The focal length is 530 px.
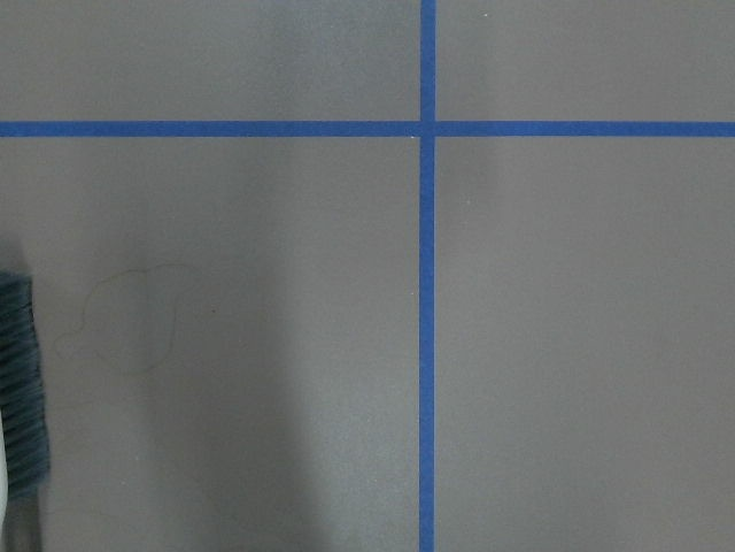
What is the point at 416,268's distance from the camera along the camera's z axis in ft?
1.158

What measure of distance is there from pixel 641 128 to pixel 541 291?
126 mm

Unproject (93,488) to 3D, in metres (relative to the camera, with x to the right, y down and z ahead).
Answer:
(-0.185, 0.144, 0.356)

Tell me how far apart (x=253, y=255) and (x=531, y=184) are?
0.190 metres

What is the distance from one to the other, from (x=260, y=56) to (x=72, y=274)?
0.187m

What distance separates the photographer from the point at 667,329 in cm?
35.9

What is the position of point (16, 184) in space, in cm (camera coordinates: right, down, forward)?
(-22.9, -5.8, 34.4)

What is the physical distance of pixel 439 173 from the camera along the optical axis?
1.149ft

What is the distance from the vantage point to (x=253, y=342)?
353mm

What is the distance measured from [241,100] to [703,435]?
38.4 cm

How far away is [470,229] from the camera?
13.88 inches

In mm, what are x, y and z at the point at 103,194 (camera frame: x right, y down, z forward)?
(-173, -52, 346)

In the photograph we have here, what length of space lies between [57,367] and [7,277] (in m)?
0.066

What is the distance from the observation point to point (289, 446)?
357 millimetres

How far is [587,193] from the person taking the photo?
35.3 centimetres

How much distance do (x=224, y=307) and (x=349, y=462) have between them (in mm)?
134

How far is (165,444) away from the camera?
355 mm

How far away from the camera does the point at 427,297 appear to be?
1.161 ft
